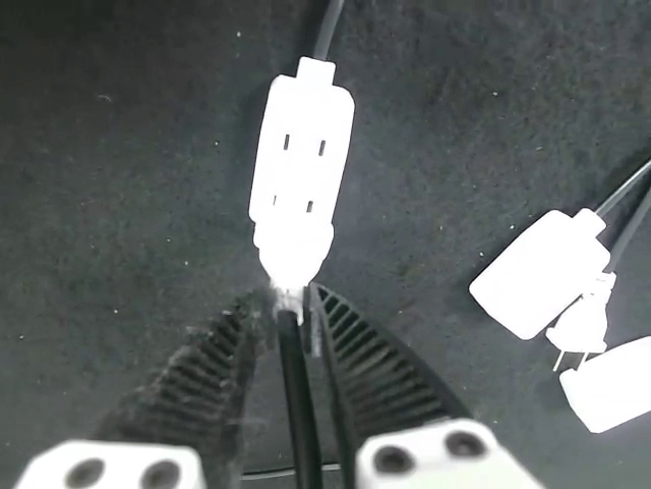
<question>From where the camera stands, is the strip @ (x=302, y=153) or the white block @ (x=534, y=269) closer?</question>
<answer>The strip</answer>
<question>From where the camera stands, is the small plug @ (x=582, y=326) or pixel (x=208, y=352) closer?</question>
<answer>Pixel (x=208, y=352)</answer>
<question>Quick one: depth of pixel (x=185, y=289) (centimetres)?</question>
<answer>Approximately 19.5 cm</answer>
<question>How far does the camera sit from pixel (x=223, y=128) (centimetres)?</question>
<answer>Approximately 16.6 cm</answer>
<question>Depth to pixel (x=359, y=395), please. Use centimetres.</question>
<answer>Approximately 9.1 cm</answer>
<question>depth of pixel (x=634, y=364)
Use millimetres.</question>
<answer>Approximately 223 mm</answer>
